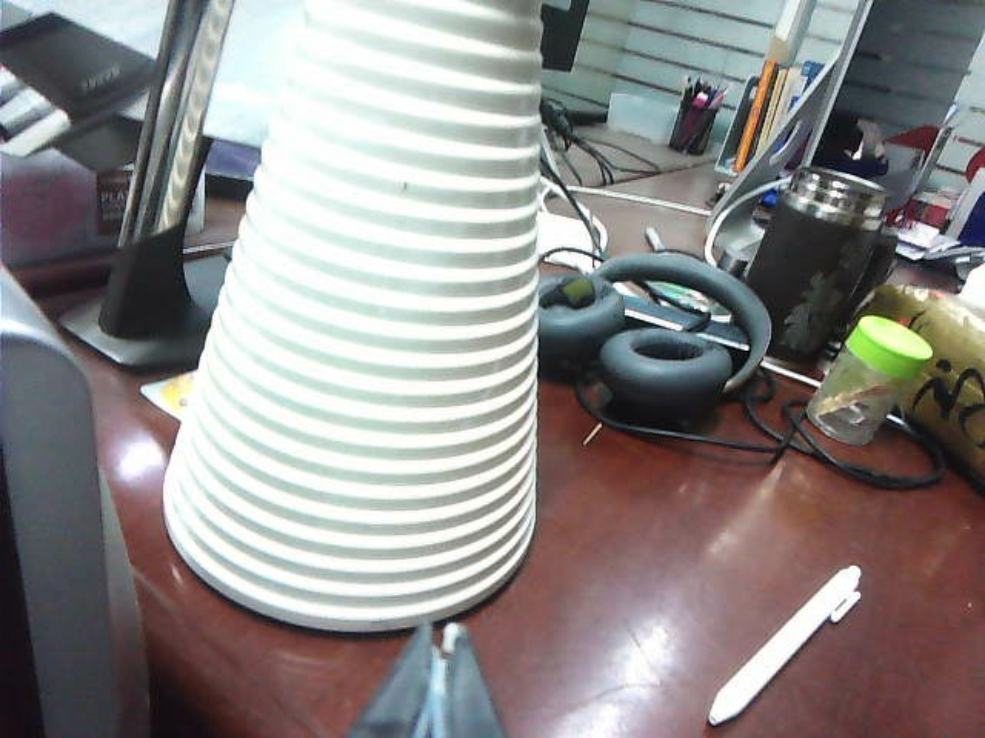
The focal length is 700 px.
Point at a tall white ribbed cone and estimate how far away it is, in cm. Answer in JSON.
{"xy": [371, 308], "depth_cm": 23.8}
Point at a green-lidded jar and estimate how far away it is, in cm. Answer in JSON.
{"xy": [870, 377], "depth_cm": 47.7}
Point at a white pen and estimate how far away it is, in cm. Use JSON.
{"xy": [785, 648], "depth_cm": 30.3}
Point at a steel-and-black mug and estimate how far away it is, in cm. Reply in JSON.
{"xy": [808, 262], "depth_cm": 55.7}
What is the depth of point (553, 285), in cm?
51.7
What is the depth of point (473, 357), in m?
0.259
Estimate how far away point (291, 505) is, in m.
0.257
